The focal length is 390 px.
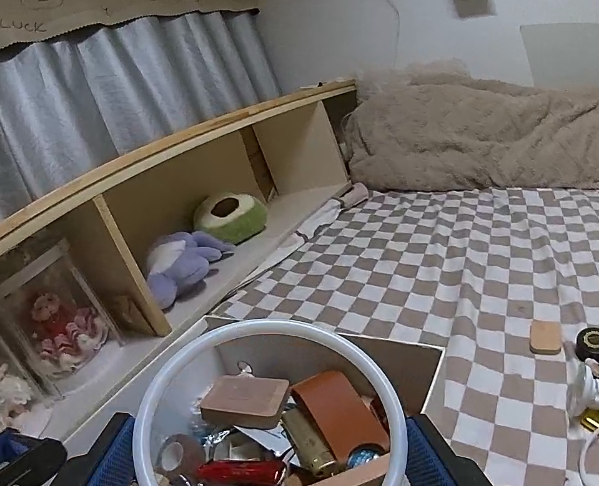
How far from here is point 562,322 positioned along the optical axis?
409 millimetres

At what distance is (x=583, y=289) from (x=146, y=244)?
847 mm

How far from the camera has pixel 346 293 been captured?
60.4 centimetres

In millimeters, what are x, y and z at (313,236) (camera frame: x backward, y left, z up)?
(-838, -31, 15)

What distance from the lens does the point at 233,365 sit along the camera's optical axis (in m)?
0.423

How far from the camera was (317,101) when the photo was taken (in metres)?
1.003

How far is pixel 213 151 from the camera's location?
102.0 cm

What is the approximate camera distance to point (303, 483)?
242mm

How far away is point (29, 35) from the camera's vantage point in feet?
2.062

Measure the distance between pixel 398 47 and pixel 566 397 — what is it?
3.747ft

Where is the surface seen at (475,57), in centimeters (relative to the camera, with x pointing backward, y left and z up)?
(-101.6, -54.2, 60.1)

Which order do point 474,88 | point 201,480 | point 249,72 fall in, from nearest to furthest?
point 201,480 < point 474,88 < point 249,72

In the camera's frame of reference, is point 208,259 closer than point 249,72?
Yes

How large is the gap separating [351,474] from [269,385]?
145mm

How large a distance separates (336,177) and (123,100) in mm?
611

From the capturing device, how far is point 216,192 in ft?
3.352

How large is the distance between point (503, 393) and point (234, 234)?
633 mm

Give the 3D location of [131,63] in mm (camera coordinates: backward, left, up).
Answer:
(-888, 428, 501)

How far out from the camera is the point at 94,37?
2.610 ft

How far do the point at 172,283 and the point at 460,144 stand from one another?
72.4 cm

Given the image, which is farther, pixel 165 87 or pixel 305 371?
pixel 165 87

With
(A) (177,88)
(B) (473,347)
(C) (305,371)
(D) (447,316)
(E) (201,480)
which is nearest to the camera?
(E) (201,480)

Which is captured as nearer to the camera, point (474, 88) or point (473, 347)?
point (473, 347)
